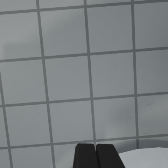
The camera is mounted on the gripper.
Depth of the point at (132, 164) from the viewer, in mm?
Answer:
151
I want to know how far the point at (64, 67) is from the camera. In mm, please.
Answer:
152
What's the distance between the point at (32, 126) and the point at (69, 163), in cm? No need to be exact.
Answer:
5
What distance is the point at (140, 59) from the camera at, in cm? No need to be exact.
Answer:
15
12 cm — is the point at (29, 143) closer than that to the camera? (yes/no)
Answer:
No.
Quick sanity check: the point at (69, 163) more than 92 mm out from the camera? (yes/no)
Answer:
Yes.
